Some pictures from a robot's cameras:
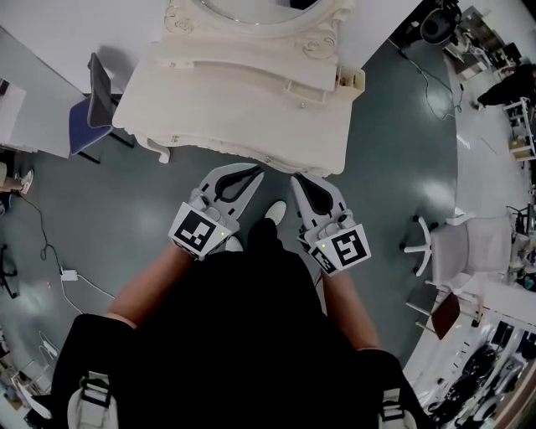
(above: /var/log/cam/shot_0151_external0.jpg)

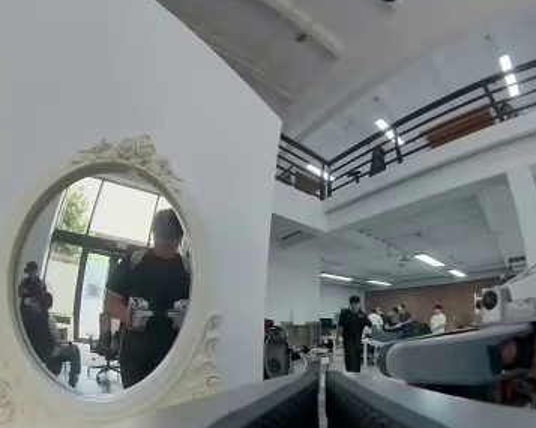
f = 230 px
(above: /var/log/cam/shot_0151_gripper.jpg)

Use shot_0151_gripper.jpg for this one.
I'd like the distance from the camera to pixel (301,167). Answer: 3.48 m or so.
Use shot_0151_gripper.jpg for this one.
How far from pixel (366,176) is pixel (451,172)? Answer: Estimated: 1.38 m.
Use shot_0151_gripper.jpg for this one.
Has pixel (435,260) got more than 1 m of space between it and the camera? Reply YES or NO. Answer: YES.
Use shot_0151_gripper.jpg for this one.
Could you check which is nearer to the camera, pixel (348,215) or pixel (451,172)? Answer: It looks like pixel (451,172) is nearer.
